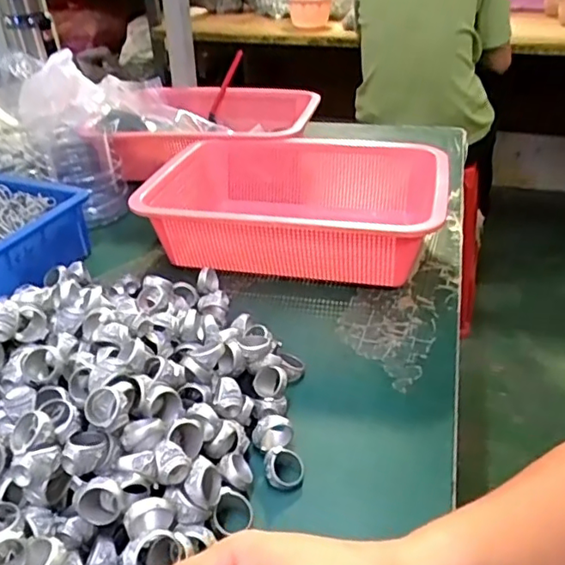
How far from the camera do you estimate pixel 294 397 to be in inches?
17.24

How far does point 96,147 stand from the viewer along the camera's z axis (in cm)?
68.8

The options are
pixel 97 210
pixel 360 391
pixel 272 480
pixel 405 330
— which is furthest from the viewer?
pixel 97 210

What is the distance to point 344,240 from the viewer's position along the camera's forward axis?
1.652ft

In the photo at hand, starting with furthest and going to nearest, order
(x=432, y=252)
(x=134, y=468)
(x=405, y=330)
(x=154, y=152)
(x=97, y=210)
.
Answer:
(x=154, y=152) > (x=97, y=210) > (x=432, y=252) > (x=405, y=330) > (x=134, y=468)

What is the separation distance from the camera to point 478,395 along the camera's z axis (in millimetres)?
1475

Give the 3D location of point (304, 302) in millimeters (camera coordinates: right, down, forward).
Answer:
(21, 19, 552)

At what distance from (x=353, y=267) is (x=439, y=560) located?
327 millimetres

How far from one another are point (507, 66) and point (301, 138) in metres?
1.034

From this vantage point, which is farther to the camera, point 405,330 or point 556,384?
point 556,384

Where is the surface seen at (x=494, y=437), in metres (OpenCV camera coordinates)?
(0.493, 0.361, 1.346)

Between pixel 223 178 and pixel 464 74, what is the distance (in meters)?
0.806

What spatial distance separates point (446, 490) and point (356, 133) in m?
0.688

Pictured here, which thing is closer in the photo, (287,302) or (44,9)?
(287,302)

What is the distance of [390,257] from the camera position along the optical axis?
0.519m

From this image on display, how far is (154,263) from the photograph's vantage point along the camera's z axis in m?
0.613

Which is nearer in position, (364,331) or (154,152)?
(364,331)

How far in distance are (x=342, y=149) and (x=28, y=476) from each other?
1.642 ft

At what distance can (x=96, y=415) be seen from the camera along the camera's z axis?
0.349 meters

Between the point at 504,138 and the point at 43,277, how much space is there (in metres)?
2.137

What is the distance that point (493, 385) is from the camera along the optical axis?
1.506 metres

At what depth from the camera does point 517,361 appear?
1587 millimetres

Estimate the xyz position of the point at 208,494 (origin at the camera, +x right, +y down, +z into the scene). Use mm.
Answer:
(-43, 122, 333)
